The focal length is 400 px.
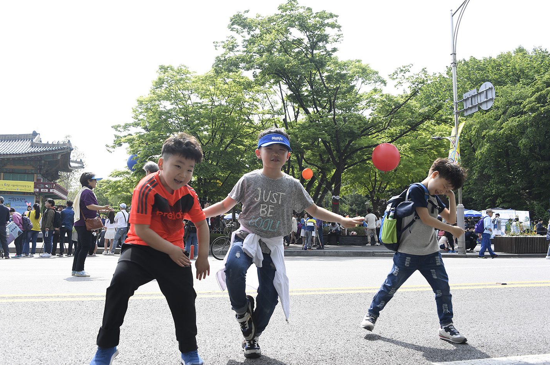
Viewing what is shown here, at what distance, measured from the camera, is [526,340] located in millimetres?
3378

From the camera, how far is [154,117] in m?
20.2

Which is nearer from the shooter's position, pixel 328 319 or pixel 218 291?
pixel 328 319

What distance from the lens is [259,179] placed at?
3.13 meters

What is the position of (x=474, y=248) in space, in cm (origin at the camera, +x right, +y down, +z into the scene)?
(876, 290, 1782)

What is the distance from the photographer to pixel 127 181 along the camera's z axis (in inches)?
964

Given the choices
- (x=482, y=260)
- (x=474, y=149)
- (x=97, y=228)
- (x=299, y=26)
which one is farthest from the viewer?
(x=474, y=149)

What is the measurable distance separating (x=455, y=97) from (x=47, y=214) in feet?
54.4

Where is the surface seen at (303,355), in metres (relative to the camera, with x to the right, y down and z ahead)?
(0.20, 1.24, 2.90)

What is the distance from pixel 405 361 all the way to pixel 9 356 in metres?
2.74

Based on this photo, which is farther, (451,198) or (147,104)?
(147,104)

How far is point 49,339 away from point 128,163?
18.6 m

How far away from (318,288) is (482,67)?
37241 mm

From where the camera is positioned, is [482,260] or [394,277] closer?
[394,277]

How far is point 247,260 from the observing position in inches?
116

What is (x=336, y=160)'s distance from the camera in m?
22.2

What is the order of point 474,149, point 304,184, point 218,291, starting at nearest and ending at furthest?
point 218,291, point 304,184, point 474,149

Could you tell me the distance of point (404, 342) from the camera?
10.8ft

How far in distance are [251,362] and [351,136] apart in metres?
18.1

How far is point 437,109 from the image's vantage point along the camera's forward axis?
808 inches

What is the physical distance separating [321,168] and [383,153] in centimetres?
791

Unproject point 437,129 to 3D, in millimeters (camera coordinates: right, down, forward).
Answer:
(10415, -3367, 25884)

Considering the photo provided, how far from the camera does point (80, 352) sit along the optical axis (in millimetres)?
2897
